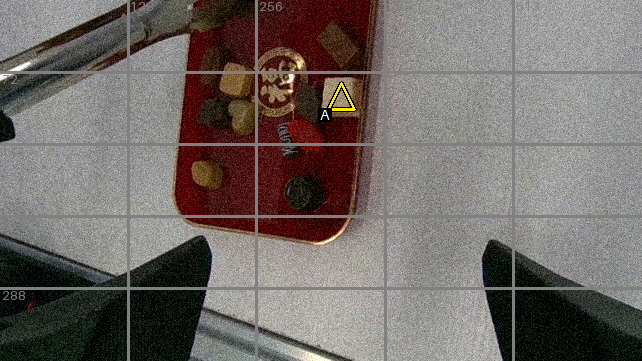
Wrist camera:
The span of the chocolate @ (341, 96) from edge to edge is 2.7 centimeters.
